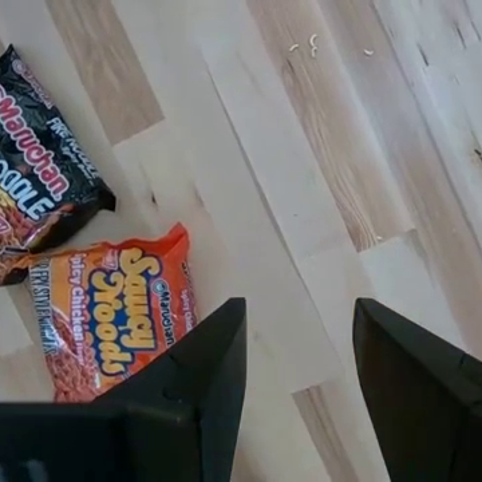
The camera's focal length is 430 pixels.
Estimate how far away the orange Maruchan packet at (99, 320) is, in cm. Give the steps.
Physical size ≈ 10.7 cm
Edge pixels: (42, 333), (192, 299)
Size in the image = √((192 − 42)² + (333 − 299)²) = 154 px
Depth = focal length × physical size / size in the image = 430 × 10.7 / 154 = 29.9 cm
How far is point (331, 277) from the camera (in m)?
0.317
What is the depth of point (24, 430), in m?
0.035
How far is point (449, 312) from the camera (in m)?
0.309
